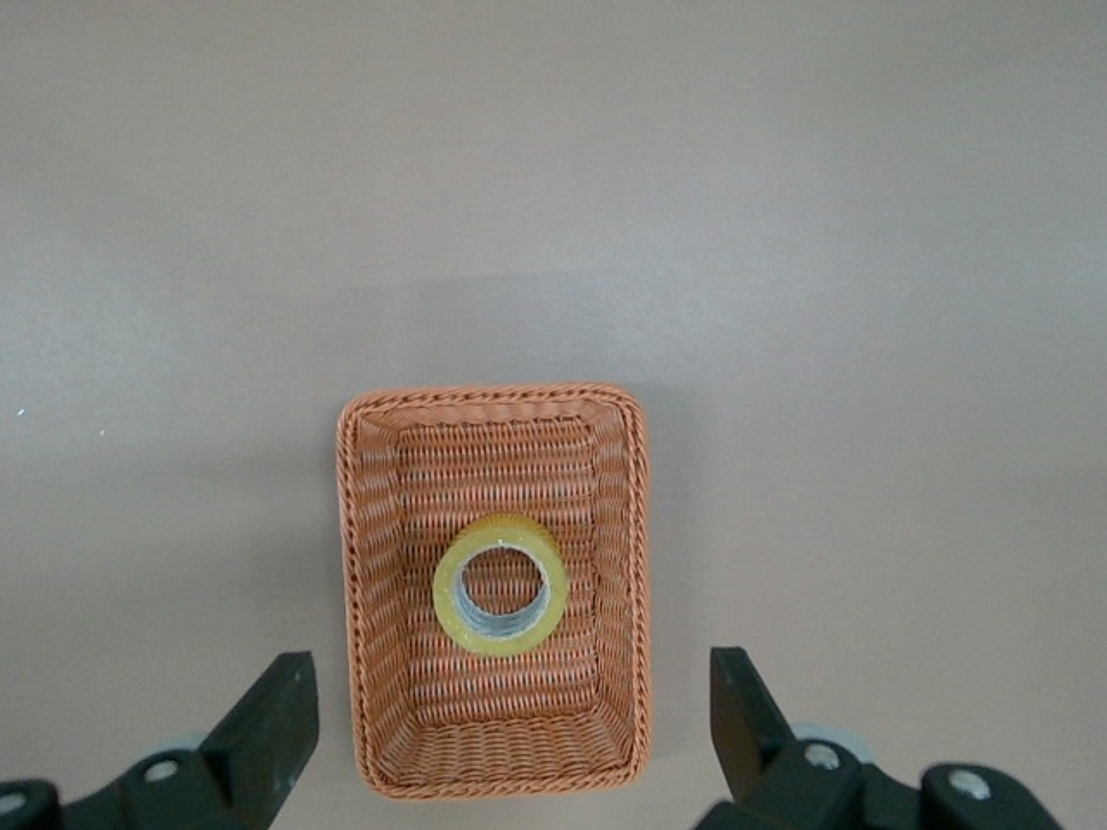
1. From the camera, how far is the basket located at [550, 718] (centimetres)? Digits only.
59.9
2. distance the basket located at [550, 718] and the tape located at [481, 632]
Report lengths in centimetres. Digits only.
11.4
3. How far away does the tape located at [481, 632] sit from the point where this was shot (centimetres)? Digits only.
56.1
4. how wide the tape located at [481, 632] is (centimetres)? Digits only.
10.8
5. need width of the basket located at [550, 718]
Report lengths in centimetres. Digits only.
24.0
